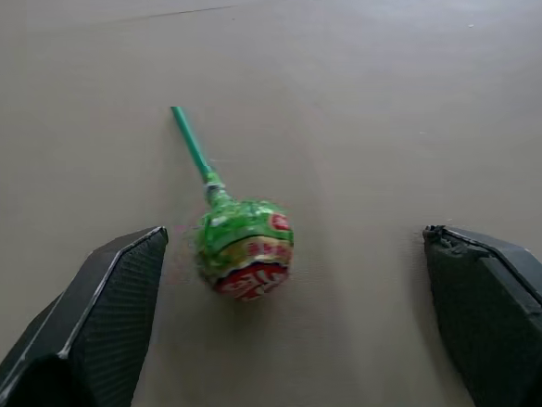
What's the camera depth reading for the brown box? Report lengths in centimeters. This photo doesn't show any brown box.
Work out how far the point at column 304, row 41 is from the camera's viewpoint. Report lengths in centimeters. Estimated at 17.5 cm.
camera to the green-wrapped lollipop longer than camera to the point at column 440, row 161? no
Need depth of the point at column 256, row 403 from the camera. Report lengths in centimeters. 8.5 cm, roughly.
